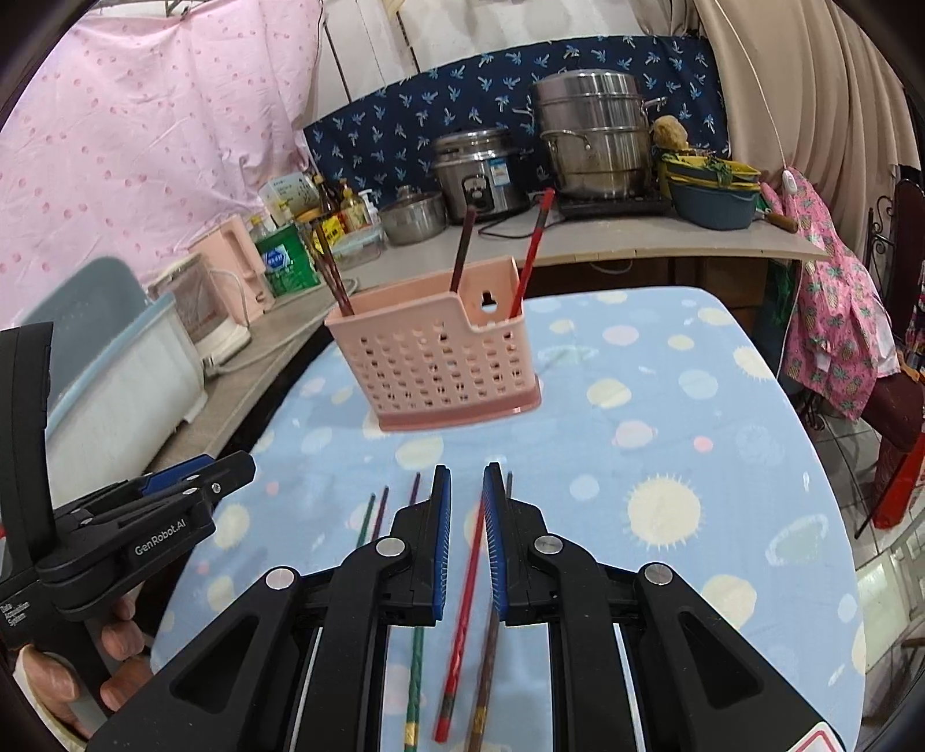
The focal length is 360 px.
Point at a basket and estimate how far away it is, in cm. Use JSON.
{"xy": [432, 356], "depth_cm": 33.7}
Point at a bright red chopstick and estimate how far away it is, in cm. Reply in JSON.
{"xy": [547, 194], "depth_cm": 29.0}
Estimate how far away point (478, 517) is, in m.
0.29
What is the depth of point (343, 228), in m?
1.04
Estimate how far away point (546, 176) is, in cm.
103.3
